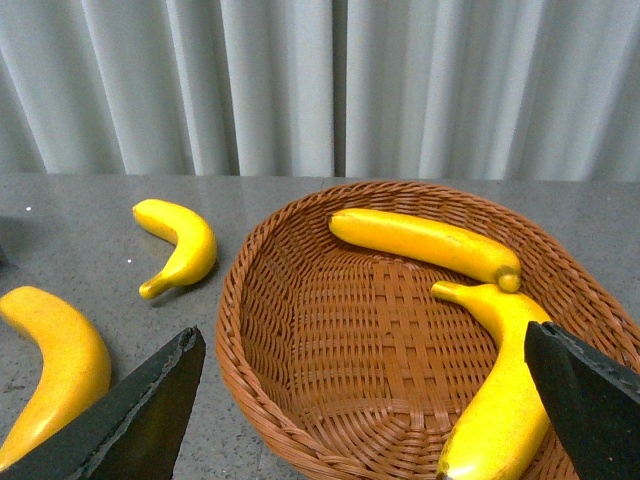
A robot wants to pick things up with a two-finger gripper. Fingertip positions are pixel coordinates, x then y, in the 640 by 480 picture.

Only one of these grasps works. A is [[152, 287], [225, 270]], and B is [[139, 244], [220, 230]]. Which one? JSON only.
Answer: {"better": "B", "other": "off_balance"}

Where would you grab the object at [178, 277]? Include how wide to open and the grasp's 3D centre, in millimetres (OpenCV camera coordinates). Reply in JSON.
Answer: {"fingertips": [[161, 251], [220, 239]], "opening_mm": 62, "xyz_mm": [-138, 1, 428]}

